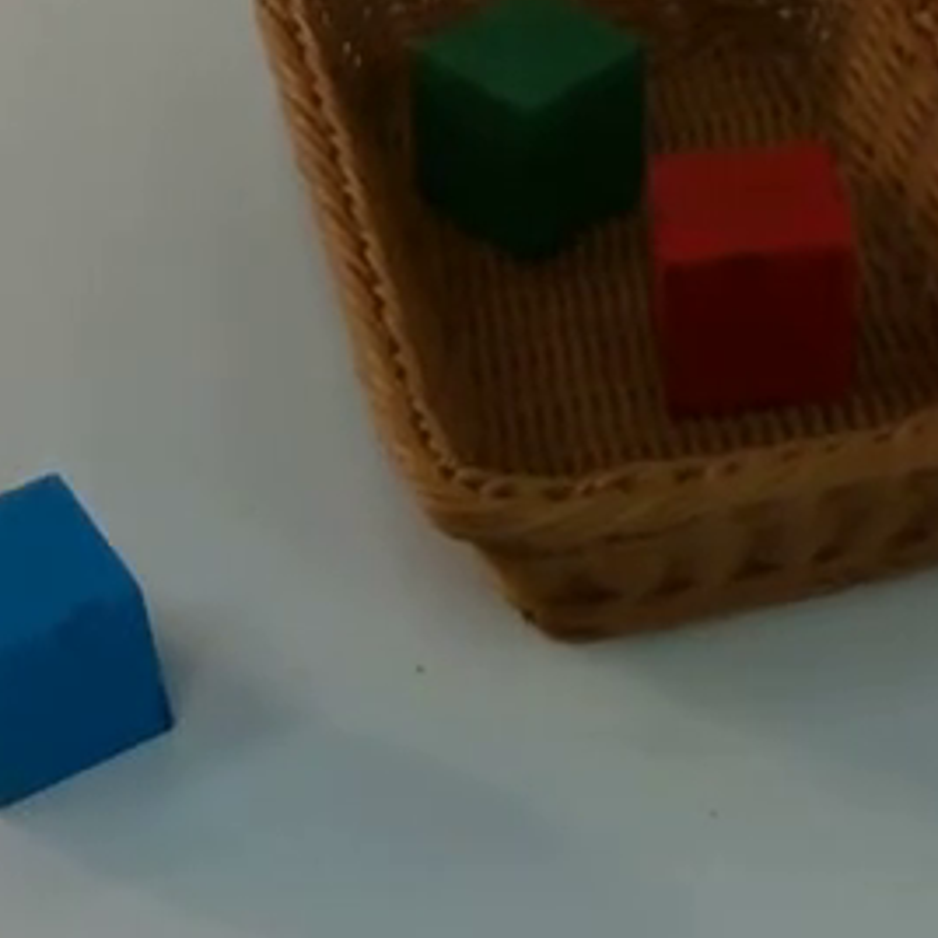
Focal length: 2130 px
**Which half of the photo would a careless crop have to discard to lose the part of the basket at (796, 5), right or left?**
right

**If the green cube at (533, 85) were moved slightly rightward in the frame, would it get farther from the red cube at (757, 278) in the image?**
no

**Should the camera swing right or left to carry the basket at (796, 5) away from the centre of the view?**
left

**Is the red cube at (757, 278)'s center x pixel coordinate less than the blue cube at (19, 610)'s?**
no

**If the items were listed from top to bottom as they appear in the image, would the green cube at (533, 85) come after the blue cube at (19, 610)?**
no

**Which edge of the image, right or left, should be trimmed inward to remove the green cube at (533, 85) while keeping the blue cube at (19, 610)?**
right

